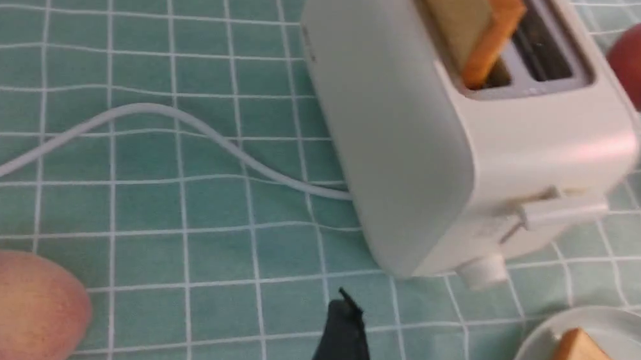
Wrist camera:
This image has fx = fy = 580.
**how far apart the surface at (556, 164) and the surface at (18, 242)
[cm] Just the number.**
32.9

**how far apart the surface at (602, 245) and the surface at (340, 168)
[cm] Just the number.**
22.0

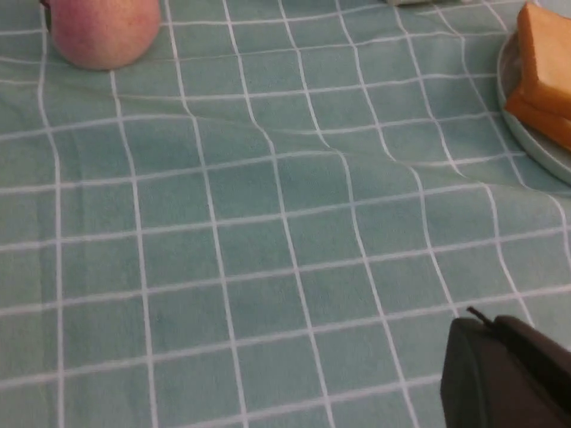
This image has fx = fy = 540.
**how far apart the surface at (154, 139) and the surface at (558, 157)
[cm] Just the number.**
30.1

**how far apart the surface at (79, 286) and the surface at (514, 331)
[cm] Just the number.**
26.8

